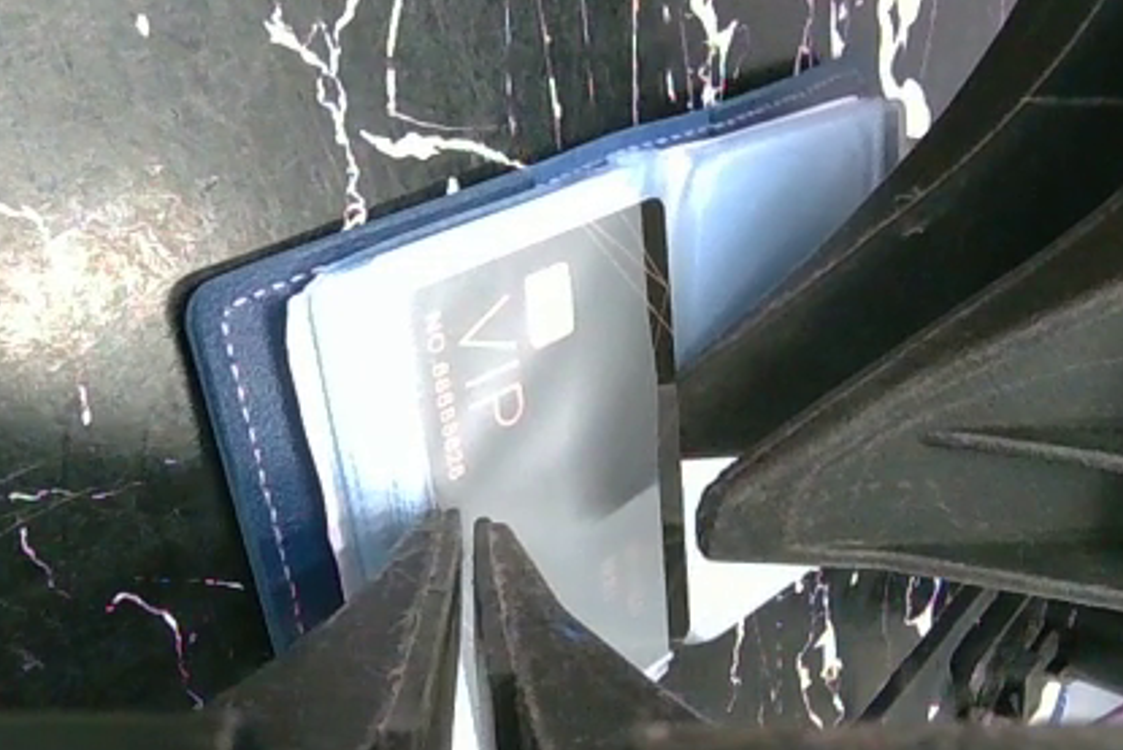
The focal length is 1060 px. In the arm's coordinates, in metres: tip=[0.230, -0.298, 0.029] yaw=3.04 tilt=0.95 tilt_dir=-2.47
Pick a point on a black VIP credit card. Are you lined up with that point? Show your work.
Black VIP credit card: at (545, 350)
Where the gripper would land if it went straight down: (462, 541)
Gap right in the picture ≈ 0.019 m
Gap up in the picture ≈ 0.024 m
Picture right, in the arm's axes = (cos(yaw), sin(yaw)) = (cos(3.04), sin(3.04)) = (-0.995, 0.101)
Picture up, in the arm's axes = (-sin(yaw), cos(yaw)) = (-0.101, -0.995)
Move = gap right × picture right + gap up × picture up = 0.019 × (-0.995, 0.101) + 0.024 × (-0.101, -0.995) = (-0.021, -0.022) m
Goal = tip + move = (0.230, -0.298) + (-0.021, -0.022) = (0.209, -0.320) m
Length of the move = √((-0.021)² + (-0.022)²) = 0.030 m
Lined up (within 0.02 m)? 0.030 ≥ 0.02, so no
